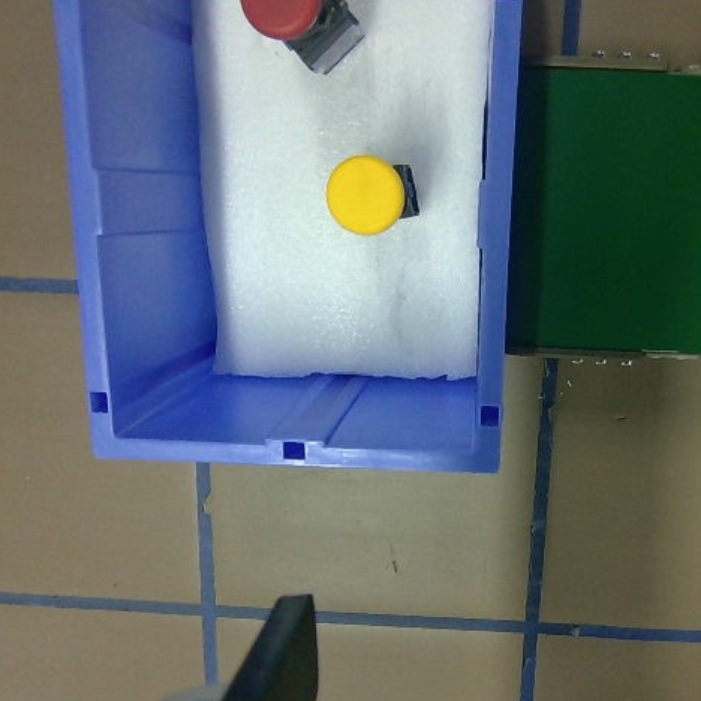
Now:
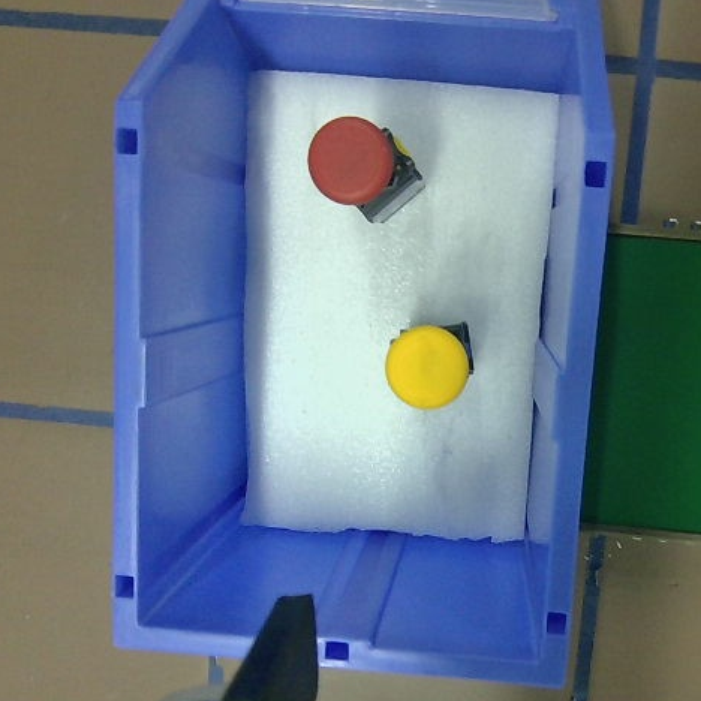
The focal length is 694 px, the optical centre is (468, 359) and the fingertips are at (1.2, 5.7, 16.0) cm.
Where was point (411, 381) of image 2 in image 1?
[351, 206]
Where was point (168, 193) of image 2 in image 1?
[111, 33]
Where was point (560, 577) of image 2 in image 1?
[492, 374]
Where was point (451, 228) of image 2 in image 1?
[392, 77]
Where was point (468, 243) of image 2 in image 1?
[409, 91]
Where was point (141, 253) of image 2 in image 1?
[87, 87]
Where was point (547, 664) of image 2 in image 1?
[483, 452]
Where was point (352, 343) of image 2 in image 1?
[305, 196]
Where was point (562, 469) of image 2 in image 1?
[487, 272]
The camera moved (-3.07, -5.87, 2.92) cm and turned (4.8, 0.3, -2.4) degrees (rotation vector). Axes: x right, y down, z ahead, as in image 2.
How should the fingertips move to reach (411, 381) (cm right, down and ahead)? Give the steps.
Match in image 1: (351, 206)
Lens distortion: small
Without the rotation = (351, 206) rotated by (-4.8, -0.3, 2.4) degrees = (354, 261)
Parallax in y = 261 - 381 = -120 px
Pixels from centre = 261 - 359 = -98 px
Depth = (focal length × move down - pixels from centre × move ahead) / parallax = (694 × (-5.87) - (-98) × 2.92) / (-120) = (-4073.78 - (-286.16)) / (-120) = -3787.62 / (-120) = 31.6 cm
Right of the camera = (x - centre x) × depth / focal length = (411 - 468) × 31.6 / 694 = -2.6 cm
Down from the camera = (y - centre y) × depth / focal length = (381 - 359) × 31.6 / 694 = 1.0 cm
From the fingertips = (right, down, depth) - fingertips = (-2.6, 1.0, 31.6) - (1.2, 5.7, 16.0) = (-3.8, -4.7, 15.6) cm
Between the fingers? no
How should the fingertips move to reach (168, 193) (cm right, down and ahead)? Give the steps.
Match in image 1: (111, 33)
Lens distortion: small
Without the rotation = (111, 33) rotated by (-4.8, -0.3, 2.4) degrees = (131, 87)
Parallax in y = 87 - 193 = -106 px
Pixels from centre = 87 - 359 = -272 px
Depth = (focal length × move down - pixels from centre × move ahead) / parallax = (694 × (-5.87) - (-272) × 2.92) / (-106) = (-4073.78 - (-794.24)) / (-106) = -3279.54 / (-106) = 30.9 cm
Right of the camera = (x - centre x) × depth / focal length = (168 - 468) × 30.9 / 694 = -13.4 cm
Down from the camera = (y - centre y) × depth / focal length = (193 - 359) × 30.9 / 694 = -7.4 cm
From the fingertips = (right, down, depth) - fingertips = (-13.4, -7.4, 30.9) - (1.2, 5.7, 16.0) = (-14.6, -13.1, 14.9) cm
Between the fingers? no
